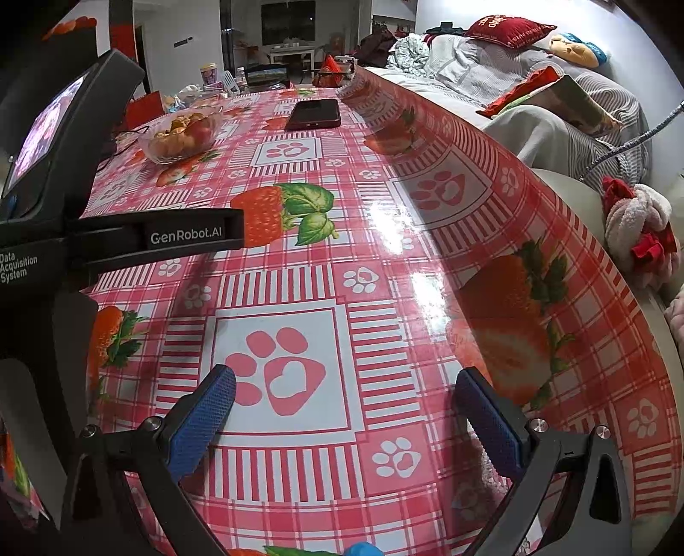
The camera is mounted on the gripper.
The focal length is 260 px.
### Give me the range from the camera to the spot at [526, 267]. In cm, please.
11.8cm from the camera.

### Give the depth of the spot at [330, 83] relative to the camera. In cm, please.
Depth: 178.4cm.

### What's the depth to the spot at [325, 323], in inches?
Around 5.1in.

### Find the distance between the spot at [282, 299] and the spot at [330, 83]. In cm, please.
About 246.9cm apart.

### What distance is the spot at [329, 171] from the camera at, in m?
About 0.224m from the camera.

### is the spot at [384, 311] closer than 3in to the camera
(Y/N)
N.

